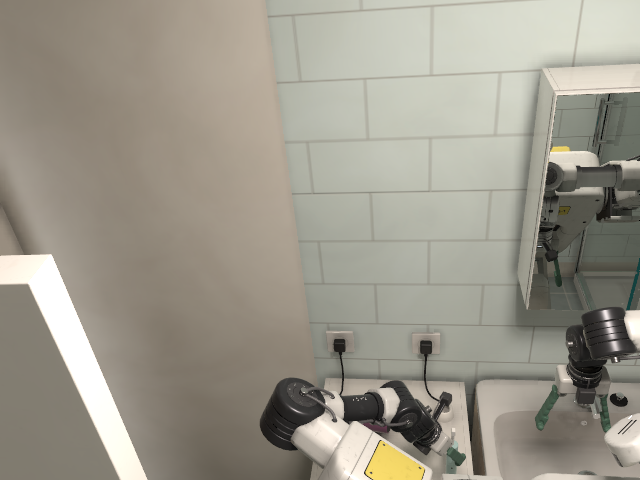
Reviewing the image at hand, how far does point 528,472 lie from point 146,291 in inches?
49.14

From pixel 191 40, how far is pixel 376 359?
1.080m

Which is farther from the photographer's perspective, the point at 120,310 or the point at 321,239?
the point at 120,310

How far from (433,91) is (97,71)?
0.801 m

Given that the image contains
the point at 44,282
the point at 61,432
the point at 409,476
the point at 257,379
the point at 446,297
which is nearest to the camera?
the point at 44,282

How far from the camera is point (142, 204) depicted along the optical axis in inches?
64.37

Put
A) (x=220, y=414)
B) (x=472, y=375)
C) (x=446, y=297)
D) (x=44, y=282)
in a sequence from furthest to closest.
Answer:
1. (x=220, y=414)
2. (x=472, y=375)
3. (x=446, y=297)
4. (x=44, y=282)

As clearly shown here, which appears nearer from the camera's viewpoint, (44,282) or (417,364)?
(44,282)

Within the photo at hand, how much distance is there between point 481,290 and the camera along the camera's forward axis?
5.431 feet

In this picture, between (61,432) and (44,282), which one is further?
(61,432)

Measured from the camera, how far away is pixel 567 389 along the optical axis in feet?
4.020

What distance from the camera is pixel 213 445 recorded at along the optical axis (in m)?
2.227

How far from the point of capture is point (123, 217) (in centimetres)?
166.9

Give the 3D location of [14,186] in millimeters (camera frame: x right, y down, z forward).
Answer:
(-852, -149, 1654)

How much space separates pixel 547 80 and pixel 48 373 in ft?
3.603

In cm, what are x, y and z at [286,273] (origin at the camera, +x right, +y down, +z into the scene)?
(-9.7, 9.7, 171.2)

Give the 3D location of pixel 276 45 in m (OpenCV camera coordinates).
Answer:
(-0.098, -0.438, 1.335)

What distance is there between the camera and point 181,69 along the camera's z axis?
4.589 feet

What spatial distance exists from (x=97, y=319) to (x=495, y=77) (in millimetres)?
1404

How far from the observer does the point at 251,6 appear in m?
1.297

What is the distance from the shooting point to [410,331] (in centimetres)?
177.5

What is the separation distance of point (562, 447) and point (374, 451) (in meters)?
0.977

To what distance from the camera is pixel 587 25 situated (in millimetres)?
1232
